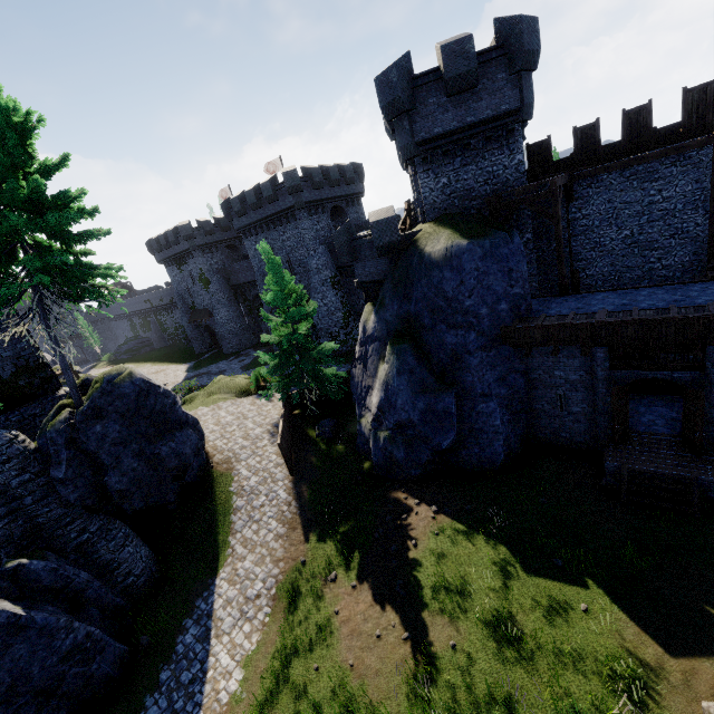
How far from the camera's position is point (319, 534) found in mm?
14930

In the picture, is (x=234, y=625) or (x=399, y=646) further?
(x=234, y=625)

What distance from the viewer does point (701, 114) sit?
48.2 feet

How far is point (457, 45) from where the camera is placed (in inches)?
586

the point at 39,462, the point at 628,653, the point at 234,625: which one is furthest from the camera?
the point at 39,462

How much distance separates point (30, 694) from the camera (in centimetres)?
1011

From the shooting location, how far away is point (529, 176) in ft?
62.2

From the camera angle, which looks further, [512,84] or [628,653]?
[512,84]

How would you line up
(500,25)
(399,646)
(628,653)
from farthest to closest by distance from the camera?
(500,25)
(399,646)
(628,653)

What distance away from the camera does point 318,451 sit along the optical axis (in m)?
19.8

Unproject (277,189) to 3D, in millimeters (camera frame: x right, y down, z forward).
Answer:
(-7297, -15359, 32656)

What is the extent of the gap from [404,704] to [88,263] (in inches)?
642

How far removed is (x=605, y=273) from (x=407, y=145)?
38.6ft

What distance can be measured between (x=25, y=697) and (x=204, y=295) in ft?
145

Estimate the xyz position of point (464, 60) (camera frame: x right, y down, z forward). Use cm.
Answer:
(454, -1248, 1504)

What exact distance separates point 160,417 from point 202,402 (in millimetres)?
10663

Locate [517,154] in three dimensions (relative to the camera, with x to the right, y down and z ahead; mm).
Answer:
(7581, -9589, 16906)

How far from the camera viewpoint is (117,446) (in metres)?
13.7

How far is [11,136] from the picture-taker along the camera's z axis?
10.4 meters

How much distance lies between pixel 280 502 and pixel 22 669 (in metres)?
8.94

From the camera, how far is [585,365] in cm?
1387

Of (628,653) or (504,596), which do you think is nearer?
(628,653)

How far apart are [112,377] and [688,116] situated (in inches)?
1017
